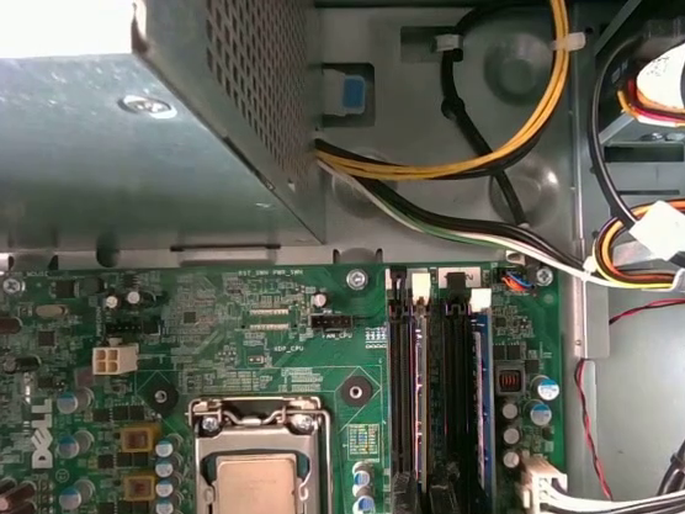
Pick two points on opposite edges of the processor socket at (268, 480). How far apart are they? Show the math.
Physical size ≈ 5.0 cm
Edge pixels: (196, 485), (330, 476)
Apparent size = √((330 - 196)² + (485 - 476)²) = 134 px
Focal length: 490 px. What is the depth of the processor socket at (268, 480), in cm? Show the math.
Depth = focal length × physical size / apparent size = 490 × 5.0 / 134 = 18.3 cm
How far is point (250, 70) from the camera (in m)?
0.09
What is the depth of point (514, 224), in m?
0.20
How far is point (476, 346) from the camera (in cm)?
17.1
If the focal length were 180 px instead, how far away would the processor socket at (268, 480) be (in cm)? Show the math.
Depth = focal length × physical size / apparent size = 180 × 5.0 / 134 = 6.7 cm
